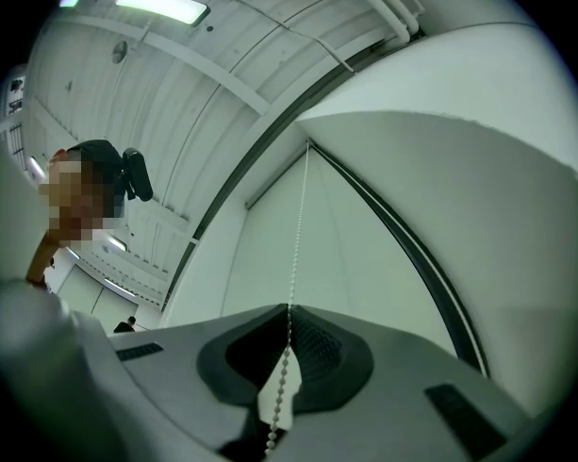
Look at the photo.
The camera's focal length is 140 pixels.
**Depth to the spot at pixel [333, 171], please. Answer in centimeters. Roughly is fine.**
About 57 centimeters.

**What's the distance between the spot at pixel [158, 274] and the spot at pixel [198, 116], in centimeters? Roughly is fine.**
About 335 centimeters.

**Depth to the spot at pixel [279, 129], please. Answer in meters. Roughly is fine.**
About 1.04 meters.

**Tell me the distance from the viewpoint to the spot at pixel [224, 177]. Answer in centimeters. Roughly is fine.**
About 128 centimeters.

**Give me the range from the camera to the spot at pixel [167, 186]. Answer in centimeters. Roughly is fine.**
About 146 centimeters.

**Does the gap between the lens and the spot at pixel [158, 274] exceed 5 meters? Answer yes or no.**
No.

